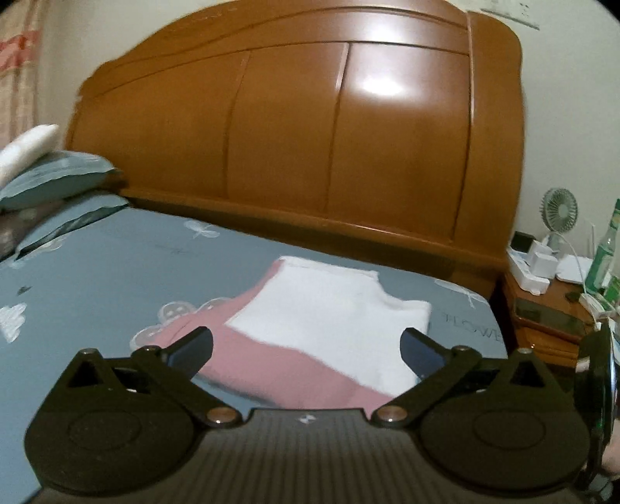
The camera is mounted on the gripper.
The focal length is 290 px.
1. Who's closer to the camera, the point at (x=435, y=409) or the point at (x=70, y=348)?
Should be the point at (x=435, y=409).
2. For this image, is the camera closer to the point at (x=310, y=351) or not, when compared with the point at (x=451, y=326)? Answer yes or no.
Yes
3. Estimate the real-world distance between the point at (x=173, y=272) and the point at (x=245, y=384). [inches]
Around 12.1 inches, point to point.
